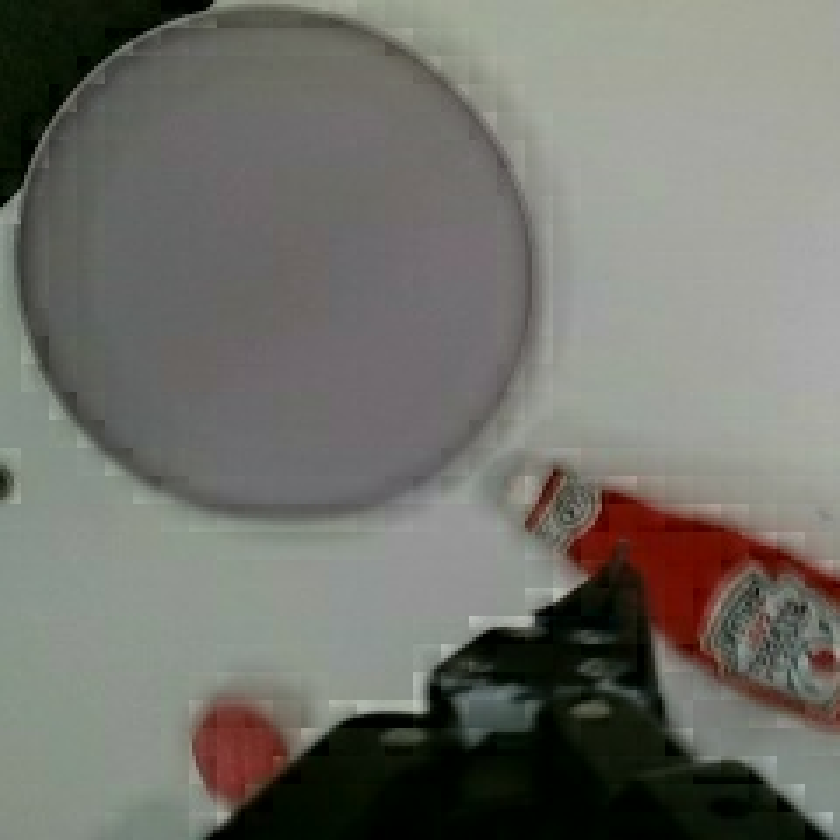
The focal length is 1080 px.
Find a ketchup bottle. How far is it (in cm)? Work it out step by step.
Pixel: (796, 638)
Edges: (676, 645), (734, 529)
Span in the image = √((734 − 676)² + (645 − 529)²) = 130 px
Physical span ≈ 6.0 cm
Depth = focal length × physical span / span in the image = 1080 × 6.0 / 130 = 49.8 cm
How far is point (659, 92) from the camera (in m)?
0.525
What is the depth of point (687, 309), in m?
0.518
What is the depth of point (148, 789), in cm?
51.6
